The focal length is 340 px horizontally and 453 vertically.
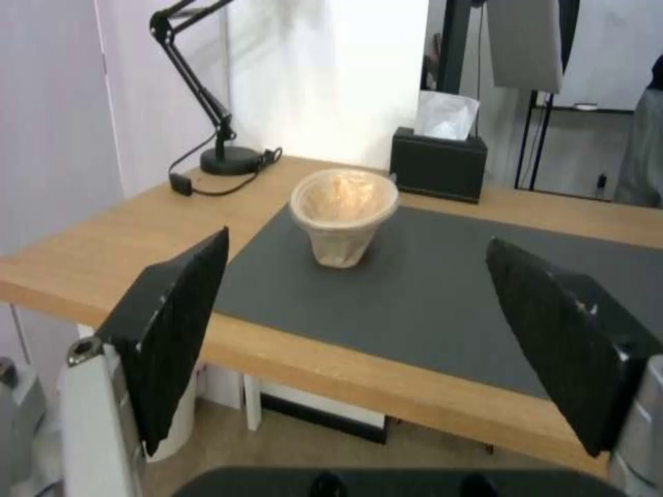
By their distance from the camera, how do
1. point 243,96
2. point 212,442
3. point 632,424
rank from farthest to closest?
point 212,442
point 243,96
point 632,424

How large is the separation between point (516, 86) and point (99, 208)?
201.2cm

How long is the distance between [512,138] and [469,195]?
97.53 inches

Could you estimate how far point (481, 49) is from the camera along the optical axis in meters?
2.644

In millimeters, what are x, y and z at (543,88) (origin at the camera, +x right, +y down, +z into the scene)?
(1060, -614, 1656)

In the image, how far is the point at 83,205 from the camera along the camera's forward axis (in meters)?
0.978

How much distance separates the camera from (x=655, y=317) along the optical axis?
1.374ft

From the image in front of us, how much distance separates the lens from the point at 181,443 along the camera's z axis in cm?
117.7

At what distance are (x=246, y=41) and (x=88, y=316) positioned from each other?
0.705 m

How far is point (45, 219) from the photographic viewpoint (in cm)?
88.6

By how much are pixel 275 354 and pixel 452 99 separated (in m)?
0.592

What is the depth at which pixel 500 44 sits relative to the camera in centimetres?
183.6

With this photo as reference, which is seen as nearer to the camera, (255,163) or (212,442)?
(255,163)

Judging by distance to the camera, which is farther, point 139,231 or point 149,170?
point 149,170

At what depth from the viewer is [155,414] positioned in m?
0.086

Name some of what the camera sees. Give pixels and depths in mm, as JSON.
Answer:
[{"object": "beige pulp bowl", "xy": [343, 206], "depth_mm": 554}]

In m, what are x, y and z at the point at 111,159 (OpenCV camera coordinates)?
(-0.695, -0.220, 1.049)

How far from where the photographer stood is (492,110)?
108.87 inches
